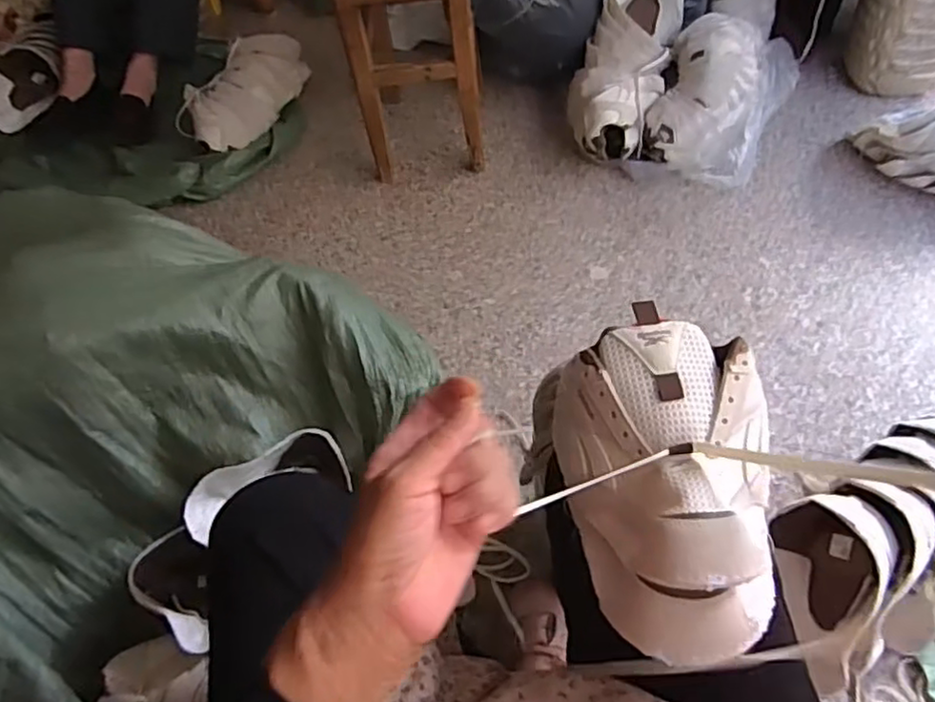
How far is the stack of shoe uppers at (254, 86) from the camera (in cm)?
140.4
